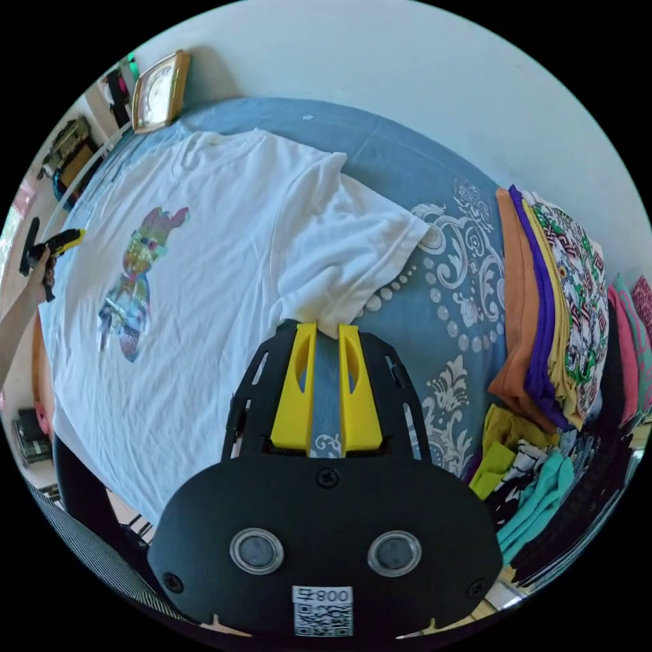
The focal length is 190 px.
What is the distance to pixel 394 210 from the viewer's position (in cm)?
24.5

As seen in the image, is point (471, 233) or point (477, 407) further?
point (471, 233)

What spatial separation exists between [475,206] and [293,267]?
39.8 centimetres

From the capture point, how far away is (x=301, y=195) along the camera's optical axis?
23.1 centimetres

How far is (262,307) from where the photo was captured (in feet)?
0.704

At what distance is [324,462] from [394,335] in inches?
7.76

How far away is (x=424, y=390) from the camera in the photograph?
216 mm

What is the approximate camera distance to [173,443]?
178 millimetres

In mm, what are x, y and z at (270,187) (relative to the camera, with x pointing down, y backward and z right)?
(-221, -239, -90)

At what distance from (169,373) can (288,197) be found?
0.291 metres

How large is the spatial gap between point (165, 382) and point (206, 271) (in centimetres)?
15.9

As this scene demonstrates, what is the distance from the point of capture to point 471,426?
0.213m

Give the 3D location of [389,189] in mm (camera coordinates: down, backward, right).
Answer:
(-233, -256, 102)

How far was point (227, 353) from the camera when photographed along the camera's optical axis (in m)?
0.205

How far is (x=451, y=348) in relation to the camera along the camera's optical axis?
0.227m

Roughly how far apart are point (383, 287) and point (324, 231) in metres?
0.107

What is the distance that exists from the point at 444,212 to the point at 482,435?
37.8 centimetres

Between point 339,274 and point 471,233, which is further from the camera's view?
point 471,233

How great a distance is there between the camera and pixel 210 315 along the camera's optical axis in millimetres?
209

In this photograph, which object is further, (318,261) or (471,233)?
(471,233)

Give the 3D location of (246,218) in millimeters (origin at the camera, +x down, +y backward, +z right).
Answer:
(-161, -231, -119)
